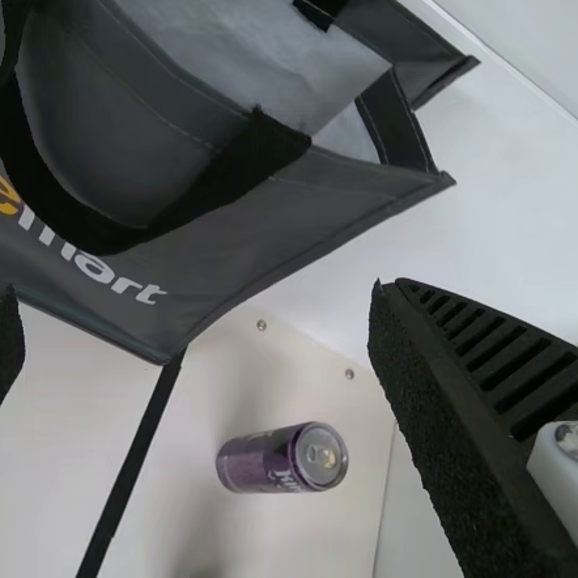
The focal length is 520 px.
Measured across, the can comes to 53 millimeters.
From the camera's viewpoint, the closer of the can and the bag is the bag.
